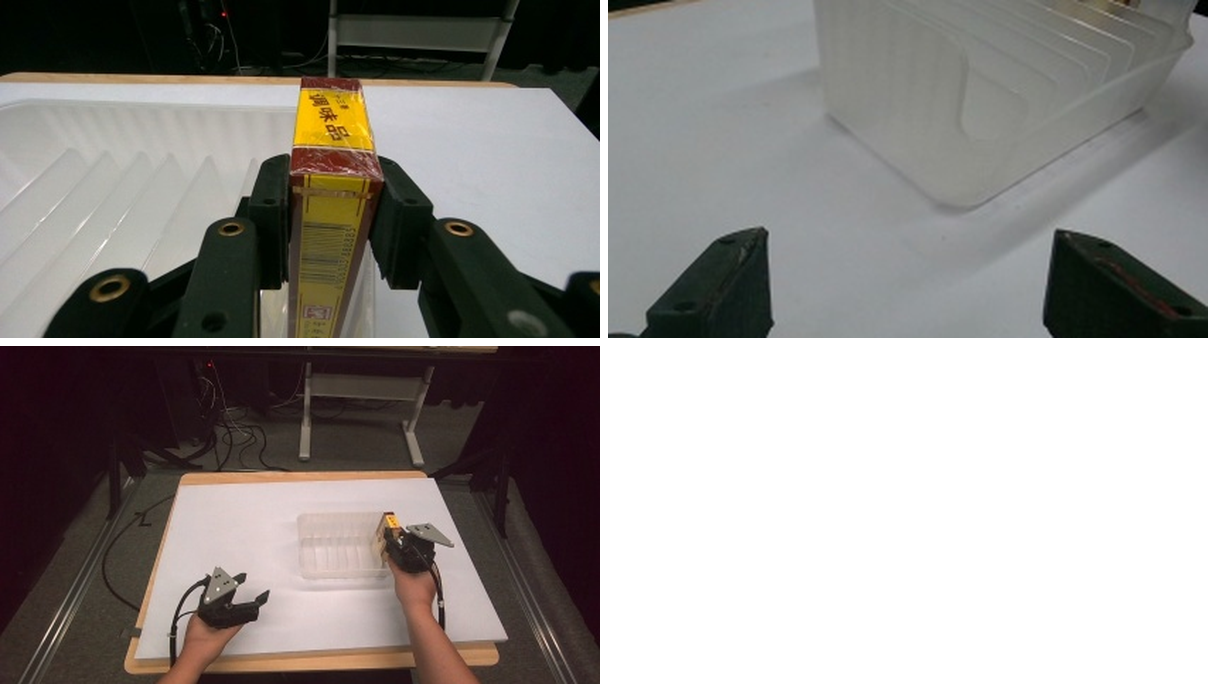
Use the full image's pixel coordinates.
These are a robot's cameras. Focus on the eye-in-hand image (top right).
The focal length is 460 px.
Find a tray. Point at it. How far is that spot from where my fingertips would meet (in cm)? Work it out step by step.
Where the fingertips would meet: pixel (905, 265), depth: about 11.4 cm
Tray: pixel (1008, 87), depth: about 32.0 cm
Ahead = object depth - fingertip depth = 32.0 - 11.4 = 20.6 cm
Right of the fingertips: about 9.0 cm
Down from the fingertips: about -11.1 cm
Distance = sqrt(ahead^2 + right^2 + down^2) = sqrt(20.6^2 + 9.0^2 + (-11.1)^2) = 25.1 cm
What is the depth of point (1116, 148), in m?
0.30
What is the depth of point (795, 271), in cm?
21.5
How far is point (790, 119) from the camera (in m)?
0.30
